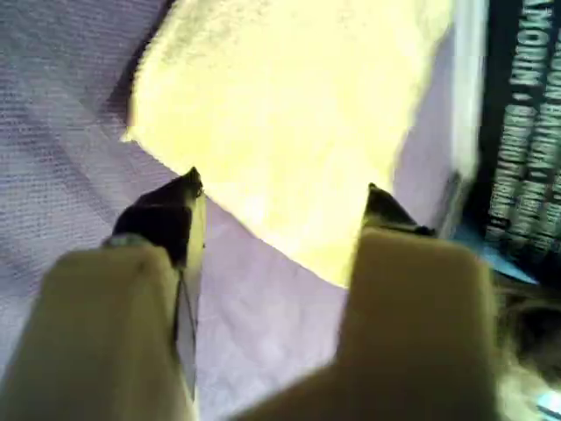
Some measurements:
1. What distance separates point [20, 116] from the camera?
12.0 cm
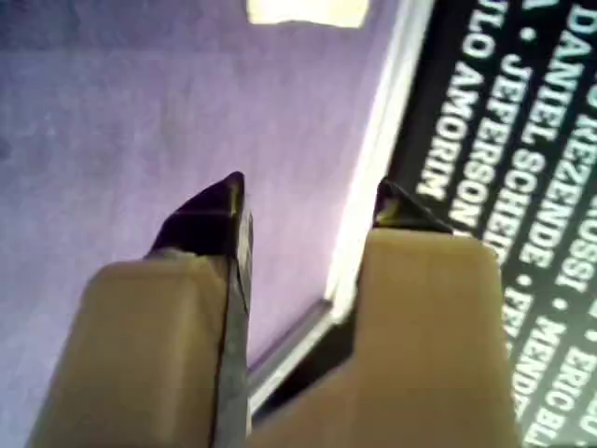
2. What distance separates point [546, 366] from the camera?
54.8 cm
